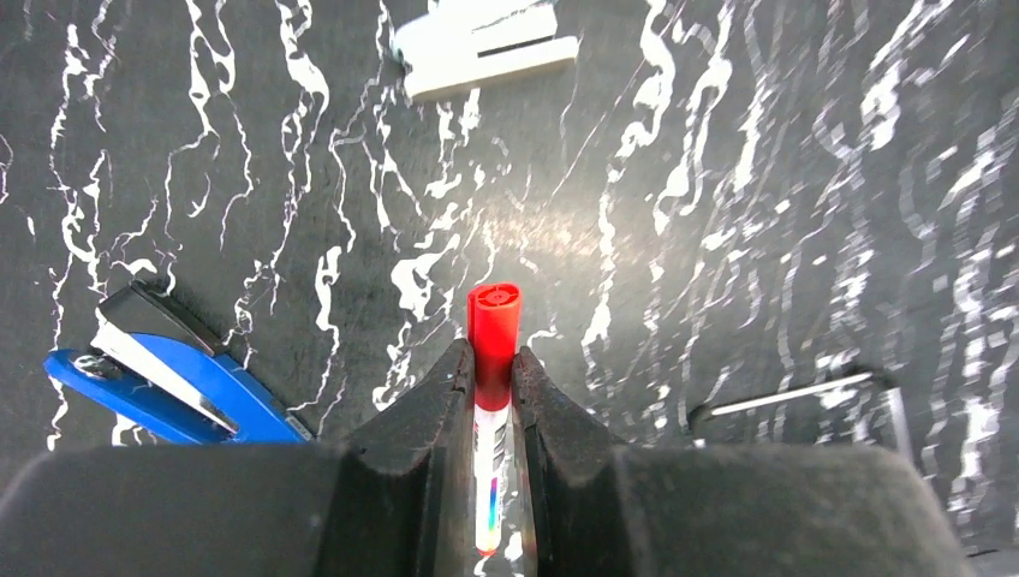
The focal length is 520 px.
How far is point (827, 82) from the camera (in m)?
0.356
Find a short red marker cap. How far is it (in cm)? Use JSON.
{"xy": [493, 299], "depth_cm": 13.1}
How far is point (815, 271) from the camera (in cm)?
36.8
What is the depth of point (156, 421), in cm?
28.5
